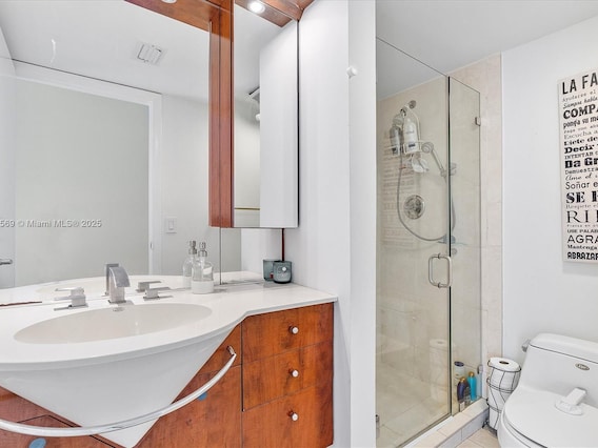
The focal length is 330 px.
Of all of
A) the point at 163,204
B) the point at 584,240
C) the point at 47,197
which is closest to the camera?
the point at 47,197

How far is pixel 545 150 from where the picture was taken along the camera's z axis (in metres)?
1.80

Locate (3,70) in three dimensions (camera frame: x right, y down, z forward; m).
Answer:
(-0.97, -0.50, 1.09)

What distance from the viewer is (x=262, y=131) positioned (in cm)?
148

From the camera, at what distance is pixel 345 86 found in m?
1.27

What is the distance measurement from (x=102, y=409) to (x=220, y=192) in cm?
89

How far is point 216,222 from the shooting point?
4.78 feet

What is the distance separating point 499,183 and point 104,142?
82.5 inches

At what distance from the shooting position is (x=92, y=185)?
4.01 feet

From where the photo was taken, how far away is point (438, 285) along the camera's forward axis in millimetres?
1806

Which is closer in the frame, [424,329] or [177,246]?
[177,246]

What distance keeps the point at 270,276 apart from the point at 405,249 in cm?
69

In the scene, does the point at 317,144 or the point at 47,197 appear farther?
the point at 317,144

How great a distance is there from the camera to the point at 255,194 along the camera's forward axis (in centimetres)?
148

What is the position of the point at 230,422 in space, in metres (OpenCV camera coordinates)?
(-0.22, 0.64, 1.05)

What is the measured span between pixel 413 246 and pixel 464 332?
739mm

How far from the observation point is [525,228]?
1879 millimetres

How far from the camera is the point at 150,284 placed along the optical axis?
132cm

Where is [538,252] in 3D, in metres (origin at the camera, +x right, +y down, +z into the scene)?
(1.35, 0.16, 1.83)

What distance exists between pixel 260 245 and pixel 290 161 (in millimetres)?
446

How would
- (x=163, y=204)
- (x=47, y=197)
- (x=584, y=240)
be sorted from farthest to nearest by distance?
(x=584, y=240) > (x=163, y=204) > (x=47, y=197)

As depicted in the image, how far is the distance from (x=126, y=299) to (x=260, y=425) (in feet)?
2.17

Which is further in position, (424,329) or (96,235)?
(424,329)
